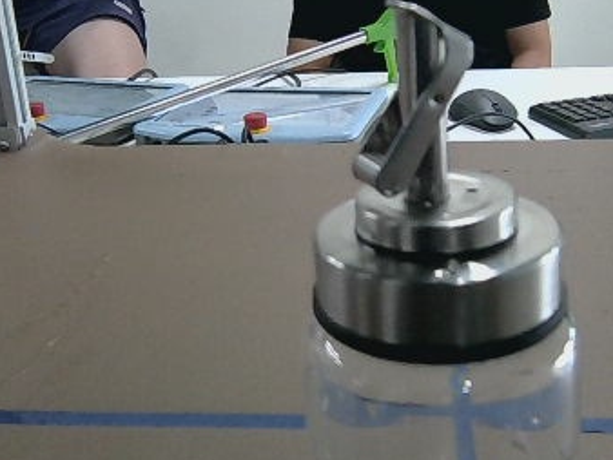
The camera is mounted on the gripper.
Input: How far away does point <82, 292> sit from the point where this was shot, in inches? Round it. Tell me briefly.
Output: Point <82, 292> is at a depth of 20 inches.
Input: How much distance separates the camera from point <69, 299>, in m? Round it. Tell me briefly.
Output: The range from the camera to point <69, 299> is 0.50 metres.
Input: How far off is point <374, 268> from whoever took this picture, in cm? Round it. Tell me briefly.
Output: Point <374, 268> lies at roughly 16 centimetres from the camera.
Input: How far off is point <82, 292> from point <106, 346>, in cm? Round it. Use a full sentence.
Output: The real-world distance between point <106, 346> and point <82, 292> is approximately 7 centimetres.
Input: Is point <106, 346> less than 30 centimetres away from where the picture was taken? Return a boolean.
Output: False
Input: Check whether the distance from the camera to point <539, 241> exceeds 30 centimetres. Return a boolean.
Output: False
